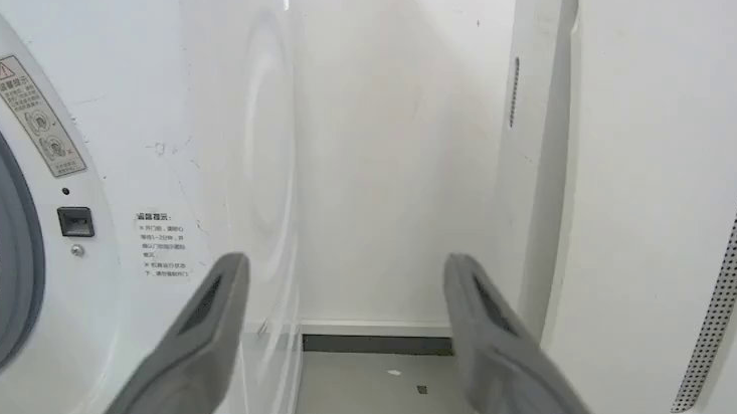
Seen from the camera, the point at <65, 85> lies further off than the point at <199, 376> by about 0.207 metres.
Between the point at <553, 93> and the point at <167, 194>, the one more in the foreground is the point at <167, 194>.
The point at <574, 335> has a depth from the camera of 0.532 metres.
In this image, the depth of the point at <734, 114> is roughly 0.455 metres.
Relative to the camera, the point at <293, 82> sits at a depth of 0.779 metres.
